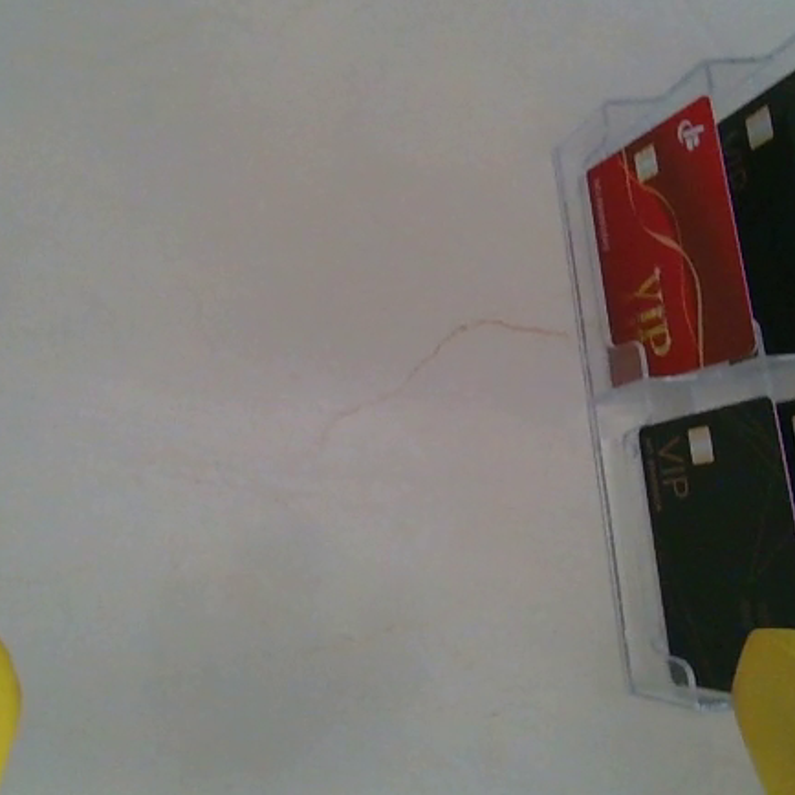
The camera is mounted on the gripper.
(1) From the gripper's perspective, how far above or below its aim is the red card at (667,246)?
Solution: up 0.6 inches
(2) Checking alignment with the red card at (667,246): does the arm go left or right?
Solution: right
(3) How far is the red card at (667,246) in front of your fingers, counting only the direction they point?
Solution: roughly 6.6 inches
